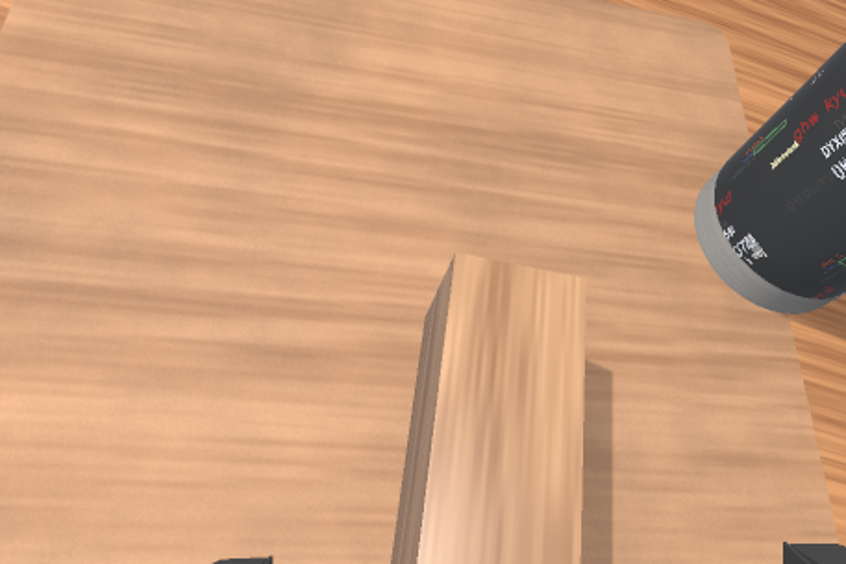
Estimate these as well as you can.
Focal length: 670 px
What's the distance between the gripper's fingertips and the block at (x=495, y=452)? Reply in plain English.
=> Right now, the block at (x=495, y=452) is 4.5 cm from the gripper tips.
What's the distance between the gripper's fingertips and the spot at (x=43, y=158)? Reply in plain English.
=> Right now, the spot at (x=43, y=158) is 19.9 cm from the gripper tips.
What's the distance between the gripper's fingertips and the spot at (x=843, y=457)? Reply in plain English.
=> Right now, the spot at (x=843, y=457) is 17.5 cm from the gripper tips.
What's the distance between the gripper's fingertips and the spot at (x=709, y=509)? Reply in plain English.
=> Right now, the spot at (x=709, y=509) is 12.6 cm from the gripper tips.
